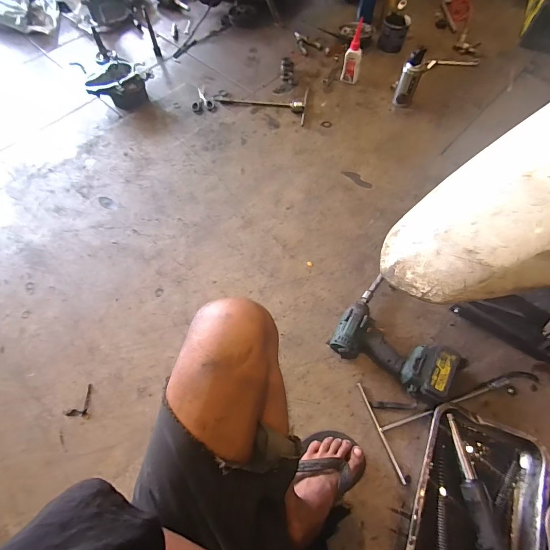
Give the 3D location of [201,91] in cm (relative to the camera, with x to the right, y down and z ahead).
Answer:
(-27.5, -68.8, 117.3)

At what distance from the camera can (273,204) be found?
3.035 ft

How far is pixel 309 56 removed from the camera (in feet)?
4.115

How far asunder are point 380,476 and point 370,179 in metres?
0.783

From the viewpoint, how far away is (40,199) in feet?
3.101

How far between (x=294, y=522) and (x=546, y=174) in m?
0.562

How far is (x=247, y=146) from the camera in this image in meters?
1.047

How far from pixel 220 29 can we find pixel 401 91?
85.1 centimetres

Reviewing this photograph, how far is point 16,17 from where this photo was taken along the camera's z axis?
127.6 centimetres

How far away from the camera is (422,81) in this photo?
1267 mm

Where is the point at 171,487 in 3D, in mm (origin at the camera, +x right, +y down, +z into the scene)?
(-114, 233, 343)

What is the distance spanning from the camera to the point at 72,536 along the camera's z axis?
0.706 feet

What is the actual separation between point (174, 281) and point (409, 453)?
26.22 inches

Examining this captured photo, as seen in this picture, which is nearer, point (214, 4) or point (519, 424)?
point (519, 424)

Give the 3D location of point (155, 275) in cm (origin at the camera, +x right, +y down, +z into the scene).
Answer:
(-31.7, 0.1, 83.1)

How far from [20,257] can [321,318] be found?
827 millimetres

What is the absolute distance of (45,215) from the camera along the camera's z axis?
90.9 centimetres

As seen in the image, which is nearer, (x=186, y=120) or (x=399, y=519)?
(x=399, y=519)

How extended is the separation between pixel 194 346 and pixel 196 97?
109.5cm

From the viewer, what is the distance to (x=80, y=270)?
0.837m

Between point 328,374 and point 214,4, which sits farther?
point 214,4

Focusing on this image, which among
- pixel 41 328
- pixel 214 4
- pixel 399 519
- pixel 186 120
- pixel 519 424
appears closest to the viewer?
pixel 399 519

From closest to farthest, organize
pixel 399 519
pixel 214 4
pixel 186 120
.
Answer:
pixel 399 519 → pixel 186 120 → pixel 214 4
